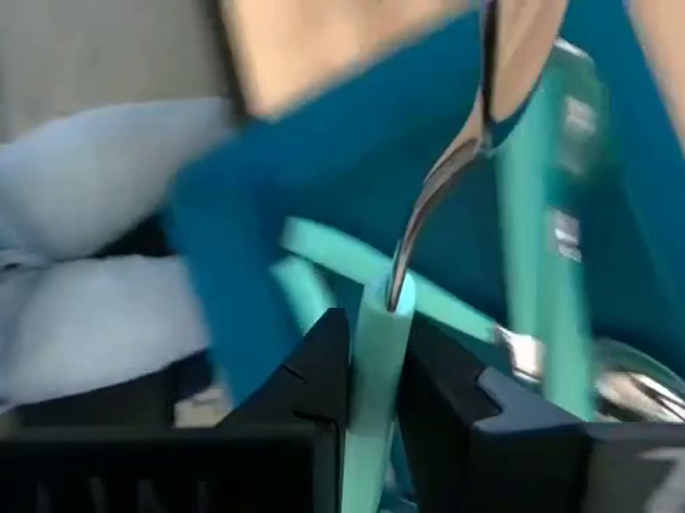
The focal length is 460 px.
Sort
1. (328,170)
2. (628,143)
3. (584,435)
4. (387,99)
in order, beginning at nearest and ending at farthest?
(584,435) → (628,143) → (387,99) → (328,170)

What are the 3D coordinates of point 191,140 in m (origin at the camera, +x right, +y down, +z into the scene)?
(-0.230, -0.178, 0.705)

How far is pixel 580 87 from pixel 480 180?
0.052m

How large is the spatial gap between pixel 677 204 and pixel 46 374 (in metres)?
0.717

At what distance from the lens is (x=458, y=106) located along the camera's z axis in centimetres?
21.1

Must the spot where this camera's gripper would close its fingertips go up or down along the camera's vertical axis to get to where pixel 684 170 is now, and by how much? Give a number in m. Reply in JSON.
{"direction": "up", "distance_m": 0.043}

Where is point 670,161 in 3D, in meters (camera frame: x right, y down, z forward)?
(0.101, -0.029, 0.144)

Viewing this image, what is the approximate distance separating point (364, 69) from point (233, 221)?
0.350ft

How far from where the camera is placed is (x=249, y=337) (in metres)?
0.220

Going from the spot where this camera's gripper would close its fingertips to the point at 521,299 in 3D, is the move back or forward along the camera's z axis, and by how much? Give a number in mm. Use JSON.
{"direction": "forward", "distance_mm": 80}

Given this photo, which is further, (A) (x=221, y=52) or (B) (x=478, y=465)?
(A) (x=221, y=52)

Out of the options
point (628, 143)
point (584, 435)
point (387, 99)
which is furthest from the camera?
point (387, 99)

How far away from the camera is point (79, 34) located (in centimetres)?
148.7

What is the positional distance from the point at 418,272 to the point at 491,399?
0.162 metres

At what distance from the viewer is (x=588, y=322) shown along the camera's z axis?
0.194 meters

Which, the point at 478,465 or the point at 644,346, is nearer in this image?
the point at 478,465

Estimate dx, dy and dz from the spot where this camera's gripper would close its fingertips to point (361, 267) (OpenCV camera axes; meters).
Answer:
(0.001, -0.013, 0.115)

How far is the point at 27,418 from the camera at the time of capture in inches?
26.89

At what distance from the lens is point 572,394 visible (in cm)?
18.1

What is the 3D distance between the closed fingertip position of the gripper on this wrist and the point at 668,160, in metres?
0.108

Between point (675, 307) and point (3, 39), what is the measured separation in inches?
85.70

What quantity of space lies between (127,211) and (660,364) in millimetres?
698

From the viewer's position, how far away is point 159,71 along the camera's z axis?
134.1 centimetres

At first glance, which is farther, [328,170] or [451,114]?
[328,170]

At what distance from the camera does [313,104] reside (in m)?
0.181

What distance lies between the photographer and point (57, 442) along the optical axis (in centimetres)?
3.4

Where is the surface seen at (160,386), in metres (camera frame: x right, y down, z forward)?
(-0.290, 0.208, 0.735)
